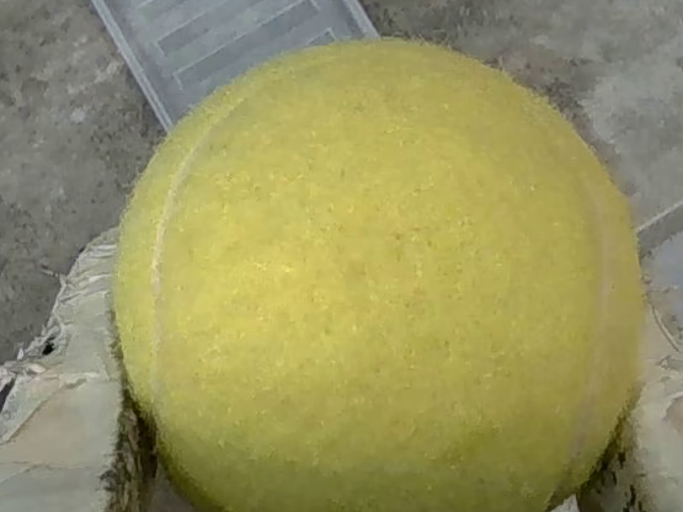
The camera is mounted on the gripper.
The distance between the lens and the spot at 309,28 is 0.647 meters.
Relative to the camera, the spot at 103,182 sits at a depth of 0.638 meters.
From the lens, the spot at 163,97 is about 0.644 meters away.
The spot at 259,37 lies at roughly 0.649 meters from the camera.
